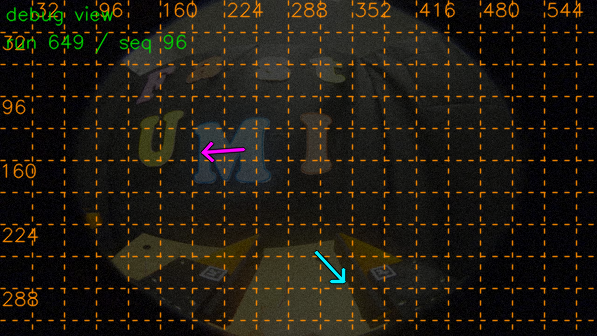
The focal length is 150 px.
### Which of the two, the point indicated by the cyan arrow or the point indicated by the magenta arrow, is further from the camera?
point indicated by the magenta arrow

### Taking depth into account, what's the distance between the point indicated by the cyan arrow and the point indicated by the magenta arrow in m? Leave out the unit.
0.811

